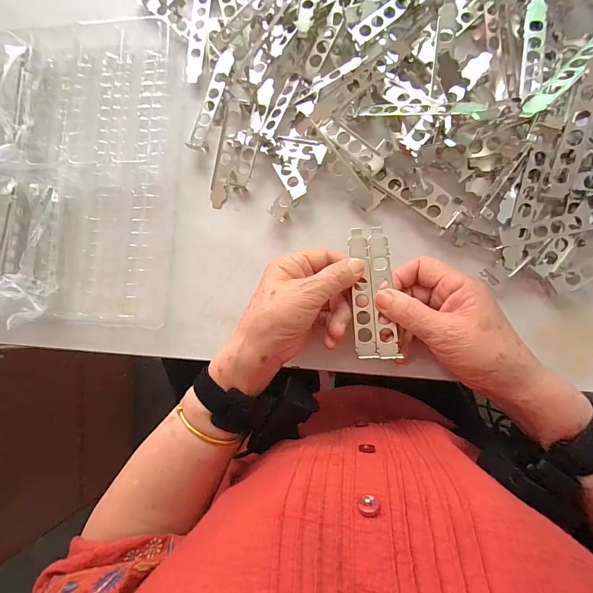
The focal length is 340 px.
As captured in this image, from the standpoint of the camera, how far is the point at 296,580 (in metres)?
0.174

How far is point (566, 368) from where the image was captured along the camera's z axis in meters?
0.316

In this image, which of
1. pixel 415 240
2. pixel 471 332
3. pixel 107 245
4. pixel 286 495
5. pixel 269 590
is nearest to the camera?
pixel 269 590

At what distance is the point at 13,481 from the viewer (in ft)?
2.312

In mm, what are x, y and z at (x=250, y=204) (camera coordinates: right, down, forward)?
(-51, -101, 375)

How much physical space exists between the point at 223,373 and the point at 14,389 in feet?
2.304

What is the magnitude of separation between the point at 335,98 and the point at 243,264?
195 mm

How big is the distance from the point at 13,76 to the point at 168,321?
0.334 m

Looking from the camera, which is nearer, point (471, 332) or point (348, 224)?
point (471, 332)

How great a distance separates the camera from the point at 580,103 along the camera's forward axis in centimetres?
28.6

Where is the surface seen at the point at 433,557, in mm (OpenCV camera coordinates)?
(69, 133, 173)

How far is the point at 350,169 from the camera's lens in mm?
346

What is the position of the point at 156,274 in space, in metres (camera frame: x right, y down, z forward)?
(-0.157, -0.024, 0.382)

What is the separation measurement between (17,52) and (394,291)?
1.643 feet

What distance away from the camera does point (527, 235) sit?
31.6cm

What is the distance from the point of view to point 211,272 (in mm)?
371

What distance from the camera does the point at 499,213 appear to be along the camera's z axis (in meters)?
0.314

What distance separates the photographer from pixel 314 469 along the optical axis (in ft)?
0.779

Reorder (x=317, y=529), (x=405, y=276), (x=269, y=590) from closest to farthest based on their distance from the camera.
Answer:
(x=269, y=590) → (x=317, y=529) → (x=405, y=276)

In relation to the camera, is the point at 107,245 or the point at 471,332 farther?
the point at 107,245

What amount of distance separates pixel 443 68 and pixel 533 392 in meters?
0.279

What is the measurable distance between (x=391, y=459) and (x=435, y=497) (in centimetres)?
4.7
